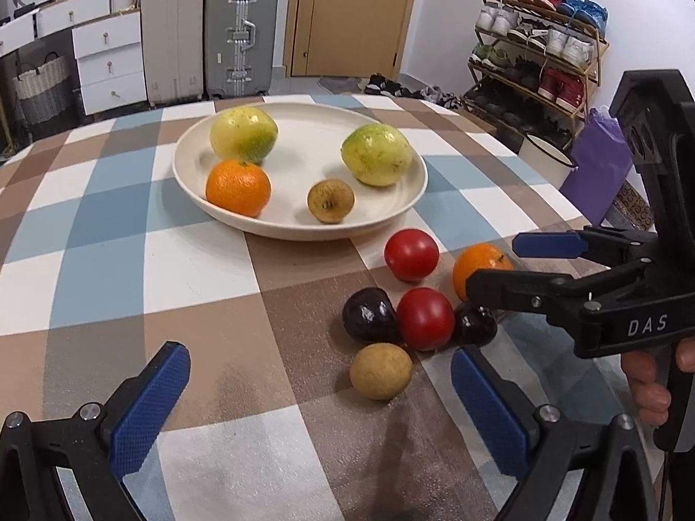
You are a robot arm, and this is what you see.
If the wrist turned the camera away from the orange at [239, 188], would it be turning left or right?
right
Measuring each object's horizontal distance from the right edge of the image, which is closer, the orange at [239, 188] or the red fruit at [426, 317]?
the red fruit
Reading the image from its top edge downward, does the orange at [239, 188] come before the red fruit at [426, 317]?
yes
